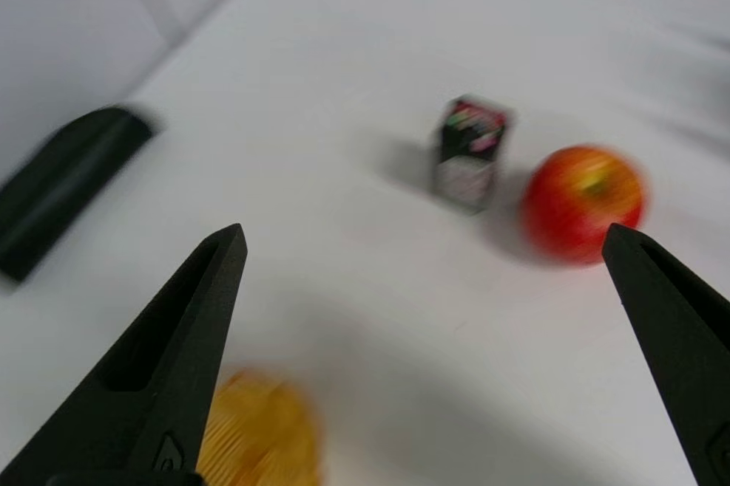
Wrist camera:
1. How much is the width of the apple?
7.2 cm
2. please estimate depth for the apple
29.9 cm
